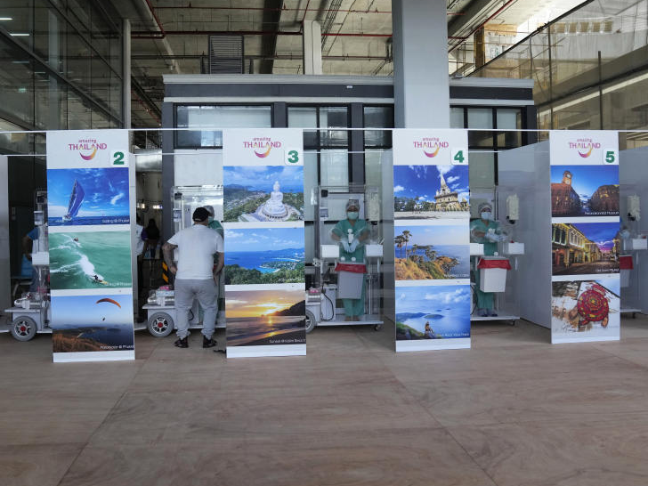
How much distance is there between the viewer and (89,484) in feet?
10.4

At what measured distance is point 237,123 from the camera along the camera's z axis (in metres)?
10.2

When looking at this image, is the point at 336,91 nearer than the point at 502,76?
Yes

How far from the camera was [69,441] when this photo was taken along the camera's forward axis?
12.5ft

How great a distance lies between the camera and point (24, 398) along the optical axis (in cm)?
474

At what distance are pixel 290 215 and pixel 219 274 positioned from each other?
1.46 m

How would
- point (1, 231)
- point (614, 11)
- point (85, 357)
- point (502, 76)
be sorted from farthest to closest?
point (502, 76)
point (614, 11)
point (1, 231)
point (85, 357)

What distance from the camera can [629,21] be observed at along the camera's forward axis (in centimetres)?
1210

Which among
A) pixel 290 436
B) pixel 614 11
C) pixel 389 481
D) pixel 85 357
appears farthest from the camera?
pixel 614 11

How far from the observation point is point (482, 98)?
10.8m

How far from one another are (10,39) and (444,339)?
29.0 feet

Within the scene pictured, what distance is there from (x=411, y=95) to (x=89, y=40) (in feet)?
30.2

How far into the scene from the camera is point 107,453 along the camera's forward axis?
11.8 feet

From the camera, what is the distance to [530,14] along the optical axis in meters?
16.7

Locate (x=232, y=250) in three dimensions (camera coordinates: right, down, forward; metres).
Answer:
(-0.99, 0.08, 5.99)

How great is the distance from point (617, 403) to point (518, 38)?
52.2ft

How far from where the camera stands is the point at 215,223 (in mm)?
7309

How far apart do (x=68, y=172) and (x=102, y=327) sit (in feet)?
5.63

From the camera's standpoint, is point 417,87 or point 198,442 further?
point 417,87

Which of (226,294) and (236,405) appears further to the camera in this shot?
(226,294)

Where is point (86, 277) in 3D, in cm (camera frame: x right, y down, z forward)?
(-257, 37, 595)

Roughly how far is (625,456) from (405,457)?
1355 mm

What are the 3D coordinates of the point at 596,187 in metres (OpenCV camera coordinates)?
(3.25, -0.67, 6.63)
